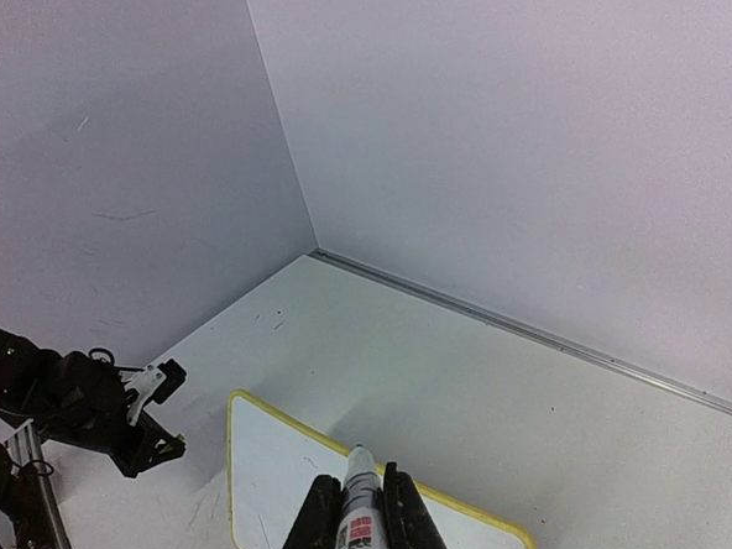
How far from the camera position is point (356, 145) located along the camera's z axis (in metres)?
0.725

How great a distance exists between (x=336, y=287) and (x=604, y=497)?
1.962ft

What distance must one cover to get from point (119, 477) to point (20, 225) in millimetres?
440

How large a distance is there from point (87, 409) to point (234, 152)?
59.1cm

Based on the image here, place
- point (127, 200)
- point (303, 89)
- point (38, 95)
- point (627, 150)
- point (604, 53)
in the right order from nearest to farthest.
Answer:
1. point (604, 53)
2. point (627, 150)
3. point (38, 95)
4. point (127, 200)
5. point (303, 89)

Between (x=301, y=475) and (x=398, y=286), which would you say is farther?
(x=398, y=286)

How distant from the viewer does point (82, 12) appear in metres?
0.507

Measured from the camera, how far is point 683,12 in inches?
10.90

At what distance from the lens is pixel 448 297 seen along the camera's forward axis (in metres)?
0.749

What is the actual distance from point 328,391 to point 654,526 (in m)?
0.474

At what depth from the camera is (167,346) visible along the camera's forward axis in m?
0.802

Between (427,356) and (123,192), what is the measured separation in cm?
58.9

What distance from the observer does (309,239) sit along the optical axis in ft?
3.255

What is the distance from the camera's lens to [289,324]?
764 millimetres

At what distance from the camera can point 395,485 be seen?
0.086 meters

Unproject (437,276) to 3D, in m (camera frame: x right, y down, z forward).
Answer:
(0.127, 0.003, 0.754)

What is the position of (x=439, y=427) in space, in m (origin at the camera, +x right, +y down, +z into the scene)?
(0.095, 0.197, 0.520)

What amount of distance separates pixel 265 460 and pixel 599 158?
1.574 ft

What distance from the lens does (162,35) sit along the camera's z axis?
2.044 feet

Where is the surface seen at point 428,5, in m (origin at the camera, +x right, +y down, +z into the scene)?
(0.083, -0.352, 0.478)

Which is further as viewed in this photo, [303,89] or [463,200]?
[303,89]

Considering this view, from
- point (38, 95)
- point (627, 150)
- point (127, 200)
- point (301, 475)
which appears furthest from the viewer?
point (127, 200)

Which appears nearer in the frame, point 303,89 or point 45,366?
point 45,366
